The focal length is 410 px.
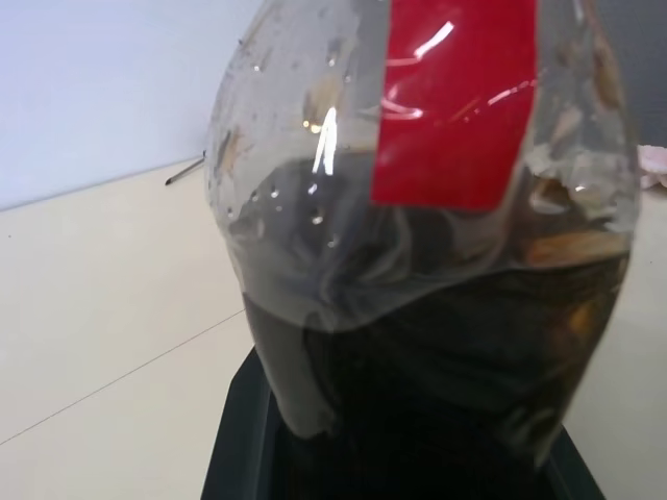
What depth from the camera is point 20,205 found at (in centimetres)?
48.2

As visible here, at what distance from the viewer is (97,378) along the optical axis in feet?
0.705

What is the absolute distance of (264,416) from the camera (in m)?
0.063

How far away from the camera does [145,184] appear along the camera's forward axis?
510 mm

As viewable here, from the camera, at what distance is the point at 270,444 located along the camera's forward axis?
0.190 feet

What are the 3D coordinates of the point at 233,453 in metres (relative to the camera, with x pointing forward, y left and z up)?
(0.058, 0.014, -0.029)

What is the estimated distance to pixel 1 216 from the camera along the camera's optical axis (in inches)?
17.98

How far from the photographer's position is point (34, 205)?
1.573 ft

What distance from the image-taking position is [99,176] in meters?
0.530

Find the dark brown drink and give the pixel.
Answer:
(438,365)
